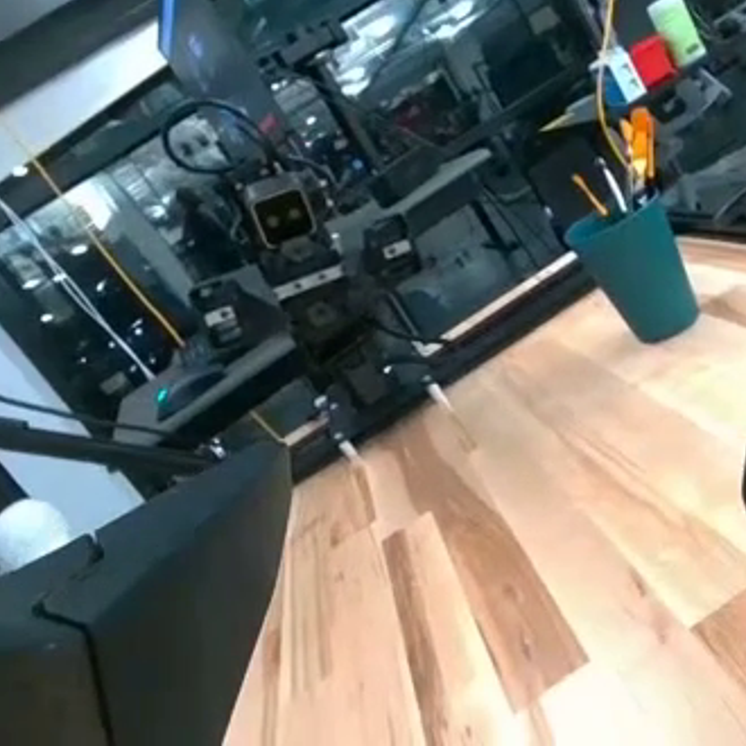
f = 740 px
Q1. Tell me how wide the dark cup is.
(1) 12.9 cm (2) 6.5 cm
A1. (2) 6.5 cm

